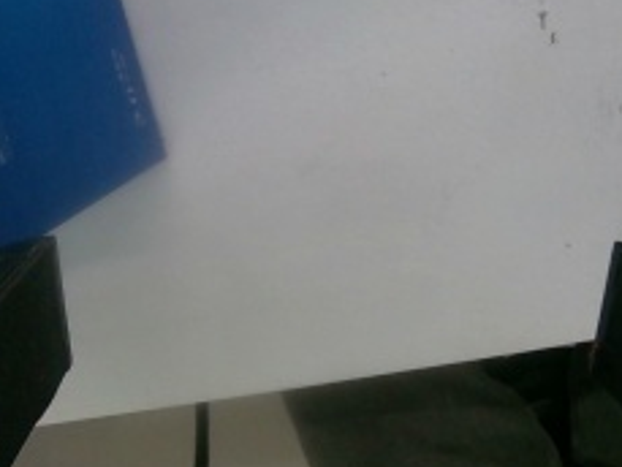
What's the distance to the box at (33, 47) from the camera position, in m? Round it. 0.17 m
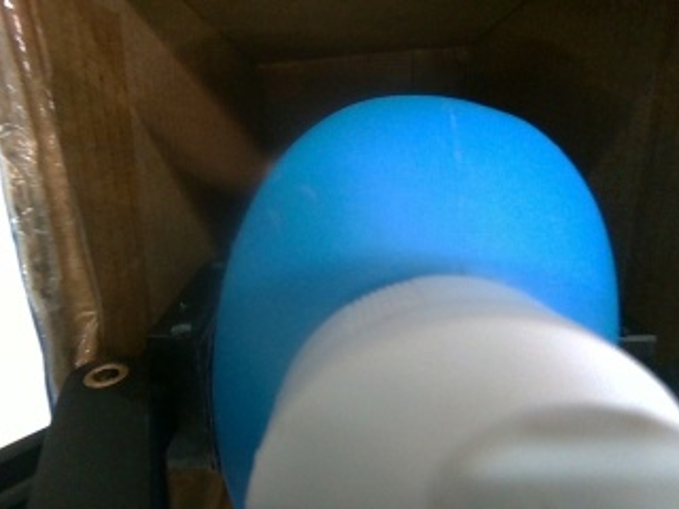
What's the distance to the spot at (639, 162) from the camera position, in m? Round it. 0.08 m
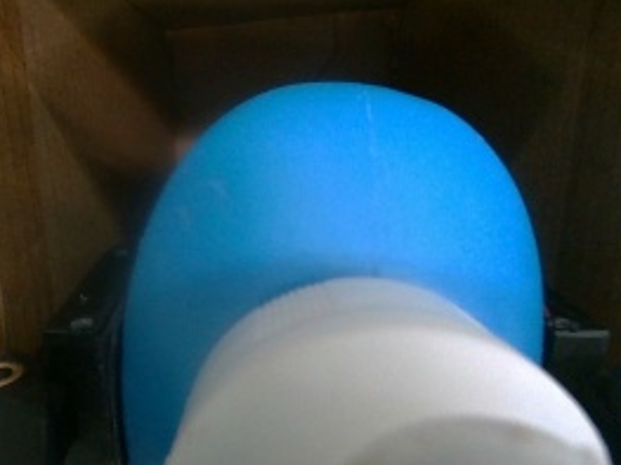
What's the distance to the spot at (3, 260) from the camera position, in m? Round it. 0.06 m
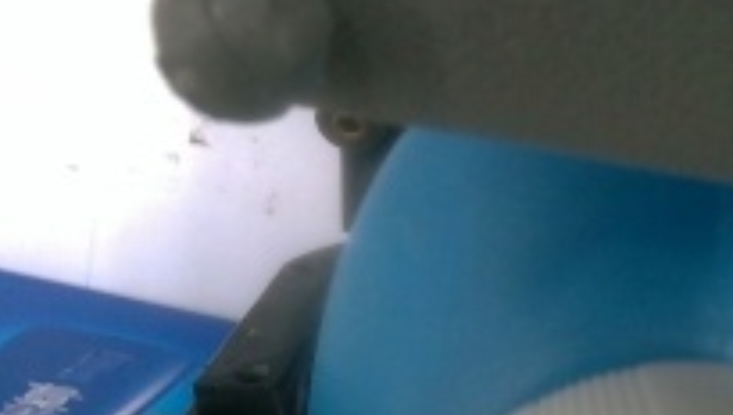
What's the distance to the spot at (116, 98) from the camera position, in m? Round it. 0.36 m
